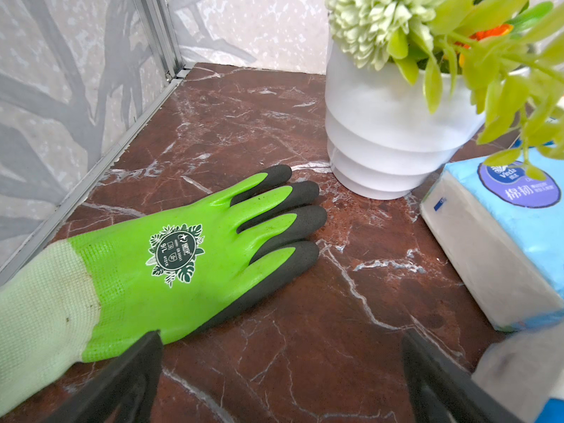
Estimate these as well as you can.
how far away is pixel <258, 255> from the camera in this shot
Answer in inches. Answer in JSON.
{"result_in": 6.8}
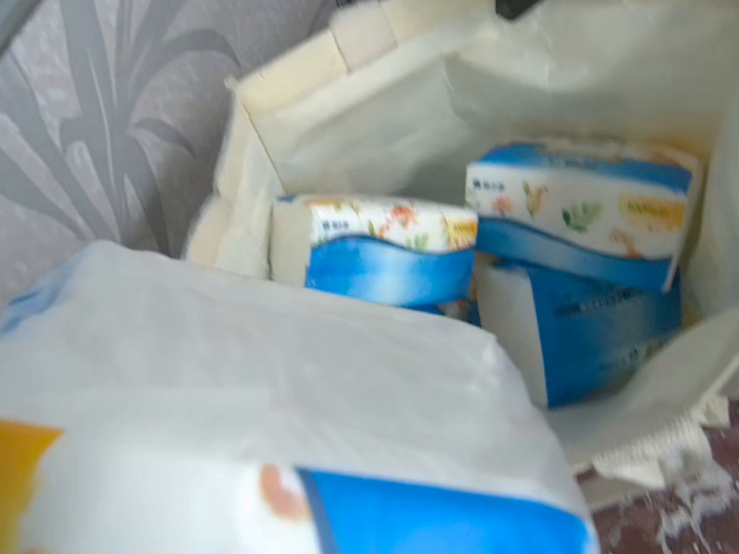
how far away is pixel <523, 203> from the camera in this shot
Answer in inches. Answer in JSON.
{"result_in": 15.9}
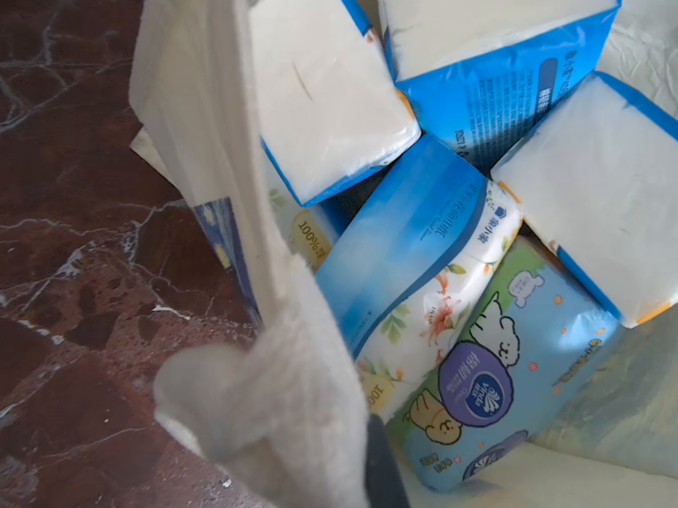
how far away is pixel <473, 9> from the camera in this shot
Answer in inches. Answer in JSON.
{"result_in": 5.8}
